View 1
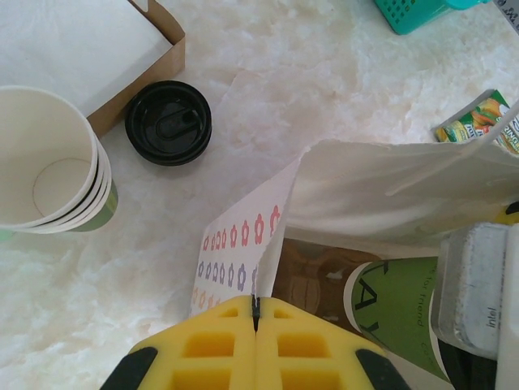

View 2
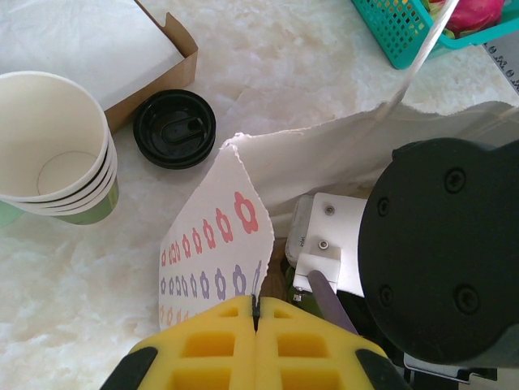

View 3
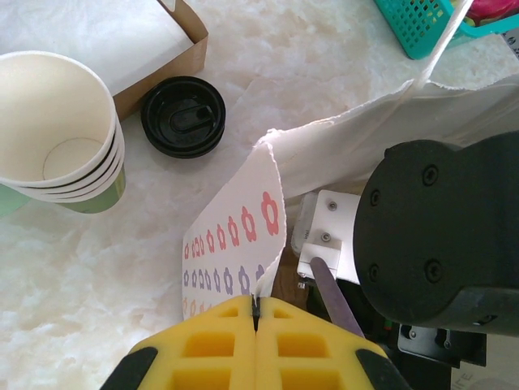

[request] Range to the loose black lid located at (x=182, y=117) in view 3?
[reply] Around 357 millimetres.
